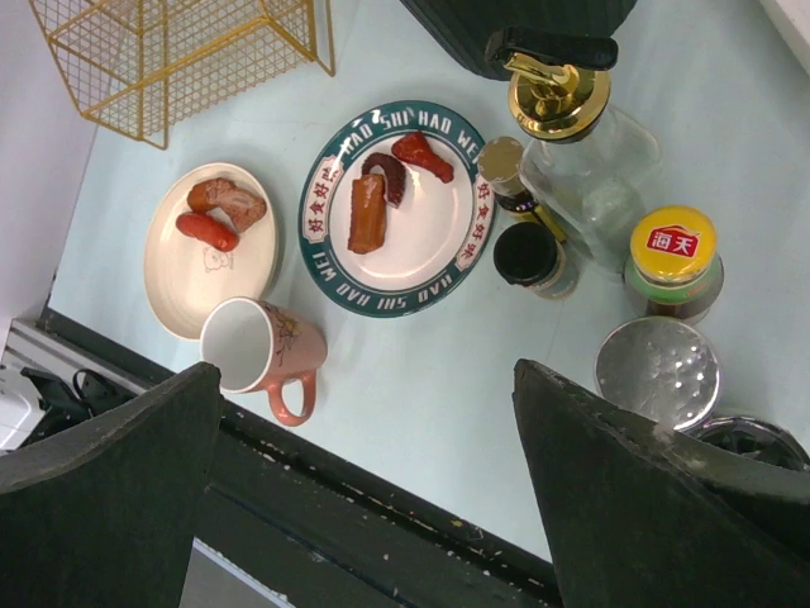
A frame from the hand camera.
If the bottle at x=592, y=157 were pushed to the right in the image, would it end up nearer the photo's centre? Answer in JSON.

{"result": "no"}

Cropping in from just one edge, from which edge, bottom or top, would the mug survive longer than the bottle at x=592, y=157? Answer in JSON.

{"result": "top"}

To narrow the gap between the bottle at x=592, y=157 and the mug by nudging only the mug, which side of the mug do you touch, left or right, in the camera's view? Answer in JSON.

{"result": "left"}

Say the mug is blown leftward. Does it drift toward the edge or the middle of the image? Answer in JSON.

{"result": "the edge"}

